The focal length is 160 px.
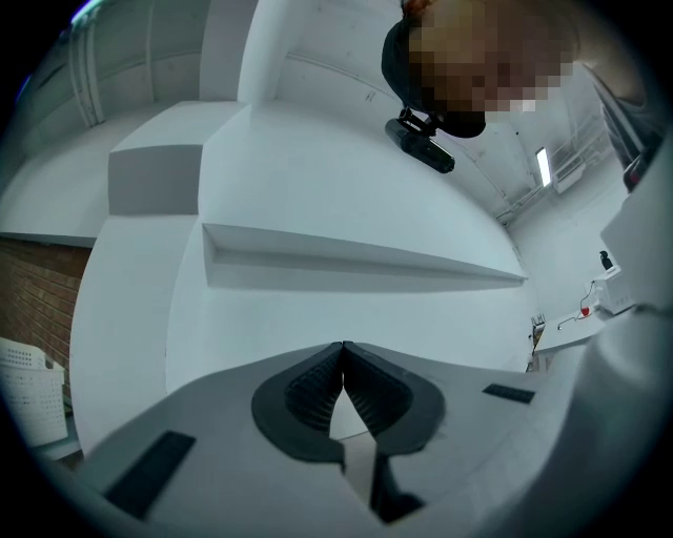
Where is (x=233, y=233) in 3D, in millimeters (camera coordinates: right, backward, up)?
(-338, -458, 111)

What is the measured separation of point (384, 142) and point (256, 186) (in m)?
1.511

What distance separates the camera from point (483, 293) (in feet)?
3.867

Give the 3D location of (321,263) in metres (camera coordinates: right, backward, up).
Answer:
(-0.072, -0.681, 0.020)

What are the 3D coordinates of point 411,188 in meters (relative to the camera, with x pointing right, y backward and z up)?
(0.543, -1.041, 0.585)

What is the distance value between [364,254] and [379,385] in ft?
2.056

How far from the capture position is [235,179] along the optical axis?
19.90 inches

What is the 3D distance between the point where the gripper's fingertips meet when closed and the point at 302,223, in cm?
49.0

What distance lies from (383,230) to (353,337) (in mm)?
474

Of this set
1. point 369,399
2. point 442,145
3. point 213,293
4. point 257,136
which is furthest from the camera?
point 442,145

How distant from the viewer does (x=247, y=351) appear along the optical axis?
0.445 metres

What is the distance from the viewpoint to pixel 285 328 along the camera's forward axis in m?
0.525

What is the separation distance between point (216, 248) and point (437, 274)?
1231mm

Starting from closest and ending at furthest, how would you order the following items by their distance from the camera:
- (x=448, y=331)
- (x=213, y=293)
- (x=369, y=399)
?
(x=369, y=399) → (x=213, y=293) → (x=448, y=331)

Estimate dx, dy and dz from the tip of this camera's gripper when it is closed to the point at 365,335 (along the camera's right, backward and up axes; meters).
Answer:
(0.105, -0.510, -0.228)

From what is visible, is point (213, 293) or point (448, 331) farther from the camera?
point (448, 331)

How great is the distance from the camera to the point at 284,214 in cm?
52.0

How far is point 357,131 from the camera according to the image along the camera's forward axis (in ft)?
3.989

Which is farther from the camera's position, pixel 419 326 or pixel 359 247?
pixel 419 326

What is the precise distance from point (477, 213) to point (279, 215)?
8.426ft

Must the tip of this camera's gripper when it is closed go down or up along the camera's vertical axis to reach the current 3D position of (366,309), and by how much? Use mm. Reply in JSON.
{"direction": "down", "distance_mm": 129}

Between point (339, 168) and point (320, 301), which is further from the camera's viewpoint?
point (339, 168)

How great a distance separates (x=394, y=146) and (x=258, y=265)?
5.998ft

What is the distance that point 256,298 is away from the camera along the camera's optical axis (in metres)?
0.527

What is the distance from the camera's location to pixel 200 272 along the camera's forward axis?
0.394 m

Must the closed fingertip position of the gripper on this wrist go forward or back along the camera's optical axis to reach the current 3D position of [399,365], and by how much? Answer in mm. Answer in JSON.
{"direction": "back", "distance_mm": 39}

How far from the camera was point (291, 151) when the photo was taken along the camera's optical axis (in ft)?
2.313
